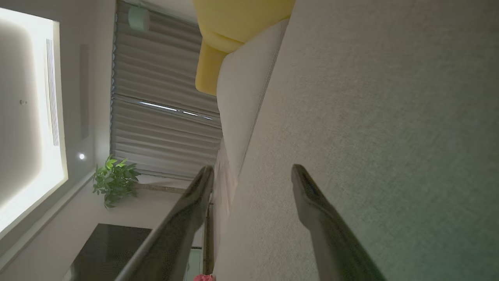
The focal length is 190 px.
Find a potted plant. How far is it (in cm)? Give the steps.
Location: (115, 176)
Edge pixels: (105, 160), (123, 197)
Size in the image = sqrt((123 - 105)^2 + (197 - 160)^2) = 41 px
True size: about 66.6 cm
Depth = focal length * true size / size in the image = 190 * 66.6 / 41 = 308.6 cm
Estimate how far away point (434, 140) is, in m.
0.102
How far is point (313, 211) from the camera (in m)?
0.078
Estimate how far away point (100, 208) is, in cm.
292.5
